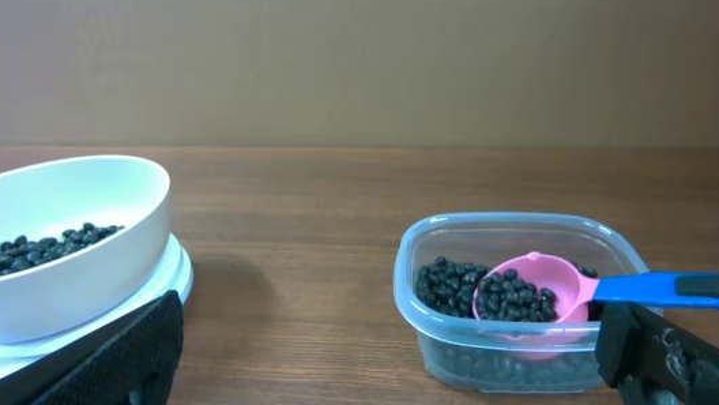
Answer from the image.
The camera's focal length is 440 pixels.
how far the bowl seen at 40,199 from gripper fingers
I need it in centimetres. 40
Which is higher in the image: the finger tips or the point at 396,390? the finger tips
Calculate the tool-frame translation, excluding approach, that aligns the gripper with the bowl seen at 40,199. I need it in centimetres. left by 30, then down by 11
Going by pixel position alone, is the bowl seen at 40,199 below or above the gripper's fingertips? above
